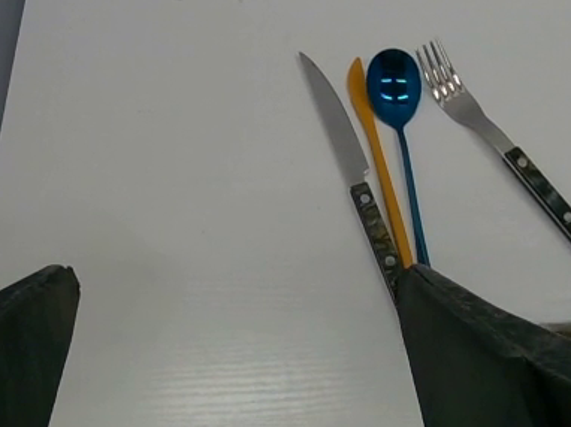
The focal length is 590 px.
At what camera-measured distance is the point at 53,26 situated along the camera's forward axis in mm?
468

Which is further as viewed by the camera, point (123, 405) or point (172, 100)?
point (172, 100)

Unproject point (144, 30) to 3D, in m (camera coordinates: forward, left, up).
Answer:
(0.465, 0.114, 0.148)

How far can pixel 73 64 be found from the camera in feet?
1.48

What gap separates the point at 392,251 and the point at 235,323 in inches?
4.36

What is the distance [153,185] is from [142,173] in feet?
0.04

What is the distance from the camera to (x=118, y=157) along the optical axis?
419mm

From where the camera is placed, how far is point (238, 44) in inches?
17.99

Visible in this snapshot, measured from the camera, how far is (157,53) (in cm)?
45.5

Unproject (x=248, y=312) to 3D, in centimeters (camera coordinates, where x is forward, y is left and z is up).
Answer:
(37.3, 2.4, -6.3)

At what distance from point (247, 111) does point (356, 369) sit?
19.9cm

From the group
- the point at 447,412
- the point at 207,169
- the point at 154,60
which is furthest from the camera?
the point at 154,60

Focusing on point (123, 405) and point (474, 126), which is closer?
point (123, 405)

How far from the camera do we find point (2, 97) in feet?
1.51

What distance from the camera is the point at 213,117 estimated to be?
43.1 cm

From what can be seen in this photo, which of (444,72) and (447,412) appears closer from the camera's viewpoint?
(447,412)

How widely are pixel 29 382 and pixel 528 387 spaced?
9.4 cm

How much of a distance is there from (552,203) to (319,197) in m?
0.15

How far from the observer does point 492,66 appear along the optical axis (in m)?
0.44

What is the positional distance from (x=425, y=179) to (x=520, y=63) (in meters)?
0.12

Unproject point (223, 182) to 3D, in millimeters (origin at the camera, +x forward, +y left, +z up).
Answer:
(409, 44, 22)

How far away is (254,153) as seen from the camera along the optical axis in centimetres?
41.8

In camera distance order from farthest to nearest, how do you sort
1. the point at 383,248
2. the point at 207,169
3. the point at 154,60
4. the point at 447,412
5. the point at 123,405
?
the point at 154,60
the point at 207,169
the point at 383,248
the point at 123,405
the point at 447,412
